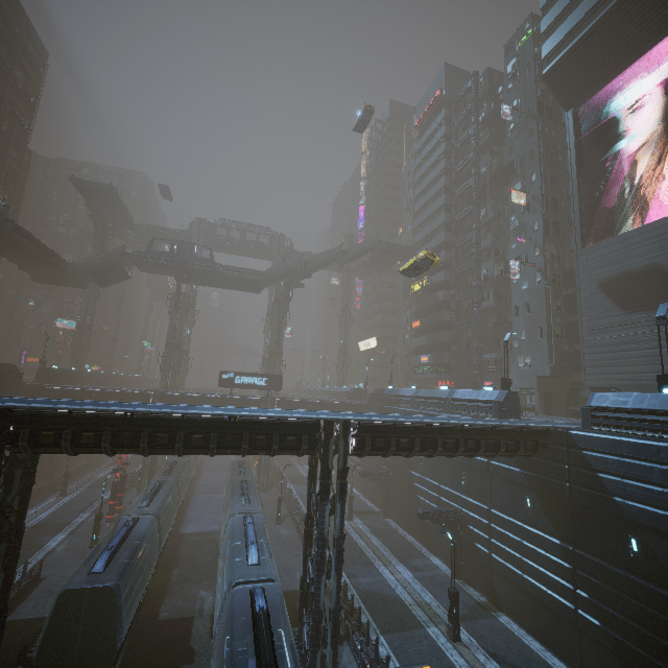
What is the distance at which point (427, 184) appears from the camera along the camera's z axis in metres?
55.8

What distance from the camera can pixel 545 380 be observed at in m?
35.6

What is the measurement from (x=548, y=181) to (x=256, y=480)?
167 ft

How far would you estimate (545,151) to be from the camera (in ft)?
127

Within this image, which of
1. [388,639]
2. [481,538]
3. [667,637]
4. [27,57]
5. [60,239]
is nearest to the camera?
[667,637]

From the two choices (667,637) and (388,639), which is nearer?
(667,637)

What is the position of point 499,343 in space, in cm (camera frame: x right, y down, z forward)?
(2125, 127, 4291)

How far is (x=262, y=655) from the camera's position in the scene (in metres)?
10.1

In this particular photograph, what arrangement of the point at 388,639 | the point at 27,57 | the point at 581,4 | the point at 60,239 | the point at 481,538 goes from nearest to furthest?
the point at 388,639, the point at 481,538, the point at 581,4, the point at 27,57, the point at 60,239

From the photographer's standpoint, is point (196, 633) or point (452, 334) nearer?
point (196, 633)

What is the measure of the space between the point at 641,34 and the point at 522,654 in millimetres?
44633

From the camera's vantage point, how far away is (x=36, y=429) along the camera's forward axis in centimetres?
1291

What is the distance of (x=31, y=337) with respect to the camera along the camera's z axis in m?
70.9

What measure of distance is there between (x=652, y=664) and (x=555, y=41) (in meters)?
46.3

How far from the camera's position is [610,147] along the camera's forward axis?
42.4 m

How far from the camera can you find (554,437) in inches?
755

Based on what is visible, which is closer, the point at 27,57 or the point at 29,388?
the point at 29,388

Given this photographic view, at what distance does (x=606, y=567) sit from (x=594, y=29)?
132 feet

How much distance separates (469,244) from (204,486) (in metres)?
51.4

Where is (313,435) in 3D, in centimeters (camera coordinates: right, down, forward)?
(-99, 495, 1625)

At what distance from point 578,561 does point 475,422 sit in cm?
856

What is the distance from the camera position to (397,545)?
98.7 feet

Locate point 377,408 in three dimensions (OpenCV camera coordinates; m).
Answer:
(5.51, 9.49, 42.47)
